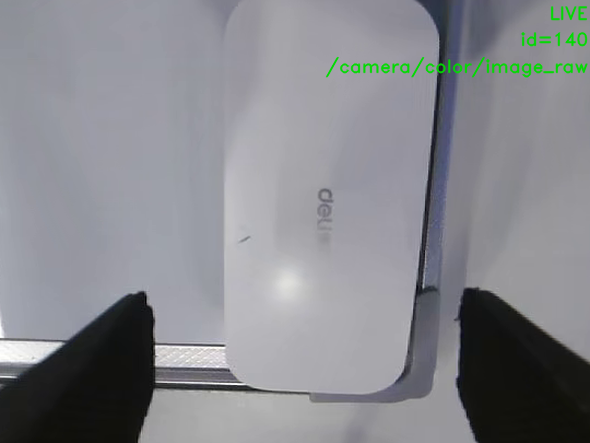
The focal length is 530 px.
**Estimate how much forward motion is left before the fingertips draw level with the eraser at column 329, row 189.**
Approximately 1.8 inches.

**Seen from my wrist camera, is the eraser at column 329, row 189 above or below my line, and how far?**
Roughly 0.6 inches up.

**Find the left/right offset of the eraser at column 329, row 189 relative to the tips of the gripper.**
Probably 0.3 inches to the right.

